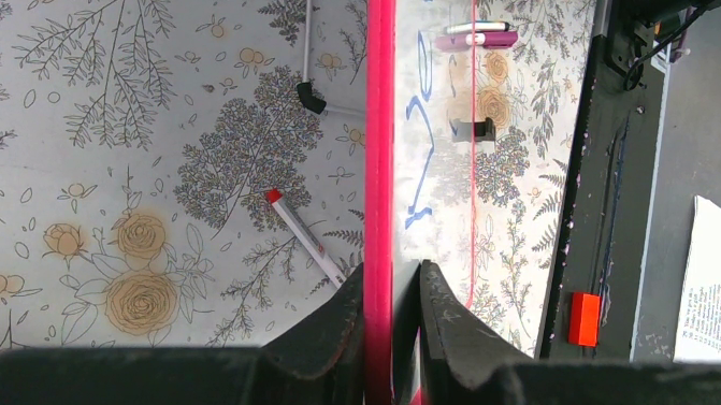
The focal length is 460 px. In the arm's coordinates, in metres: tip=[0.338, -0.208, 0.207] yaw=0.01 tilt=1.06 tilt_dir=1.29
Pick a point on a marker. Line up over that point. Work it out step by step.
Marker: at (274, 197)
Spot straight below the gripper: (267, 271)
Error right in the image ≈ 0.002 m
Error up in the image ≈ 0.051 m
Image right, in the arm's axes = (cos(yaw), sin(yaw)) = (cos(0.01), sin(0.01)) = (1.000, 0.010)
Image up, in the arm's axes = (-sin(yaw), cos(yaw)) = (-0.010, 1.000)
Move = error right · image right + error up · image up = 0.002 · (1.000, 0.010) + 0.051 · (-0.010, 1.000) = (0.001, 0.051) m
Goal = tip + move = (0.338, -0.208) + (0.001, 0.051) = (0.339, -0.157) m
Distance to move = √(0.001² + 0.051²) = 0.051 m
Lined up already (within 0.02 m)? 0.051 ≥ 0.02, so no
